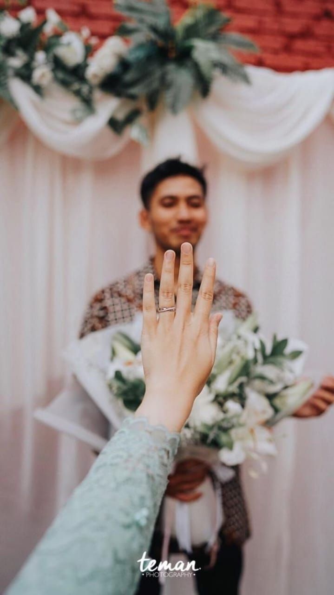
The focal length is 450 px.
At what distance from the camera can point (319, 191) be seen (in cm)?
183

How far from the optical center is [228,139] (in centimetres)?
160

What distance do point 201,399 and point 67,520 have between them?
60 cm

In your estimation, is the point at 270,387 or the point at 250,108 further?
the point at 250,108

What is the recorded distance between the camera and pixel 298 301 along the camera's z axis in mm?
1788

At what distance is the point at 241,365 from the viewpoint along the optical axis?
3.44ft

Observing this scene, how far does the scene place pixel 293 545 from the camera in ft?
5.74

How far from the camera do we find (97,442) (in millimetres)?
1196

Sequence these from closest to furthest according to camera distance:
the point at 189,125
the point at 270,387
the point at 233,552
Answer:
the point at 270,387 < the point at 233,552 < the point at 189,125

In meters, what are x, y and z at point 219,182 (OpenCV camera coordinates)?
(0.21, -0.46, 1.78)

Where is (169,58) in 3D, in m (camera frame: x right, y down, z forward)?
(0.01, -0.81, 1.52)

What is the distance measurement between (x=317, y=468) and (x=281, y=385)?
86cm

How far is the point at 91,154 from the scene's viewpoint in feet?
5.26

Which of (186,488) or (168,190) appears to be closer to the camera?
(186,488)

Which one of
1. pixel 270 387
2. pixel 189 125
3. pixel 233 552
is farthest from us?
pixel 189 125

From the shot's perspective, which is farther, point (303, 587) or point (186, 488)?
point (303, 587)

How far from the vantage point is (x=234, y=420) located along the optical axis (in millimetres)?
1029

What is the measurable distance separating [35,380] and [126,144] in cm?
97

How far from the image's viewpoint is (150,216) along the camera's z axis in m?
1.48

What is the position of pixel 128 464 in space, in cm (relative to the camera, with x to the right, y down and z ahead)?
(-4, 18, 49)

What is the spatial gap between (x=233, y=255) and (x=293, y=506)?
1017 mm

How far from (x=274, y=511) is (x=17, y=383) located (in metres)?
1.08

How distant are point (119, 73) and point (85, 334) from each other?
0.89 metres
